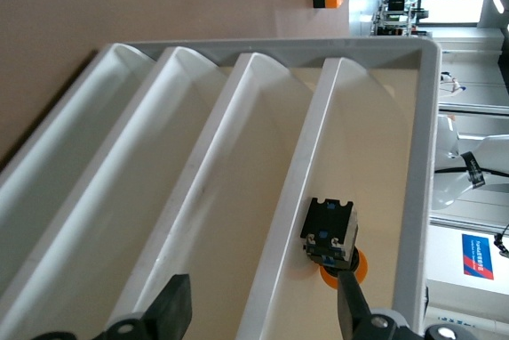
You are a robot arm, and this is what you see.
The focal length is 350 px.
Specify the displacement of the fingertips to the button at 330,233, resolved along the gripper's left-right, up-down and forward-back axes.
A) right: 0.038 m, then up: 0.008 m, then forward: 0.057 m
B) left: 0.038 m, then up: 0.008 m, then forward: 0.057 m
A)

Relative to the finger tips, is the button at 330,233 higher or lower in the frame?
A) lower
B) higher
B)

